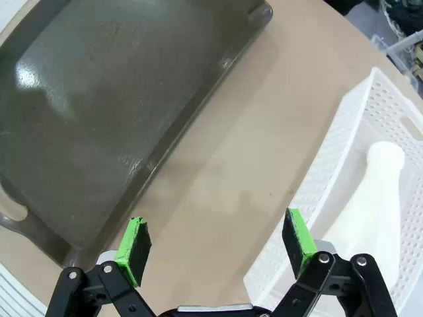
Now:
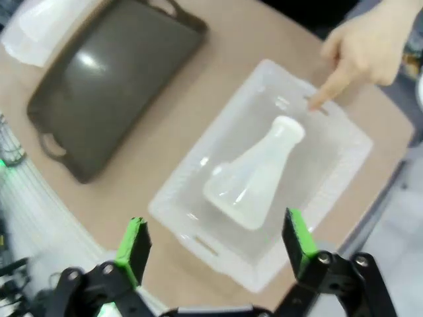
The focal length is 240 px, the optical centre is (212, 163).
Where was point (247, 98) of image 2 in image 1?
[338, 117]
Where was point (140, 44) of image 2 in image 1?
[157, 24]
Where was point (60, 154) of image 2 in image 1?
[18, 217]
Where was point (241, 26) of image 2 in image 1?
[302, 19]
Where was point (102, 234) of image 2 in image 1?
out of view
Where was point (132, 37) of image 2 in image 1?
[141, 14]
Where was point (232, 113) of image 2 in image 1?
[336, 140]
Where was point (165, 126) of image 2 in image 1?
[221, 161]
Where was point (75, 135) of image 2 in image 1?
[42, 181]
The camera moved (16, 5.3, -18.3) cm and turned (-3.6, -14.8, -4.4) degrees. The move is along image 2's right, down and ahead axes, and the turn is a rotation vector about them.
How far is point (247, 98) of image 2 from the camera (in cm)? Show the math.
Match in image 1: (338, 117)
Lens distortion: too large to triangulate
Estimated depth ≈ 39.2 cm
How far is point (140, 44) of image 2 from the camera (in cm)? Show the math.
Match in image 1: (157, 24)
Lens distortion: too large to triangulate
Estimated depth ≈ 43.8 cm
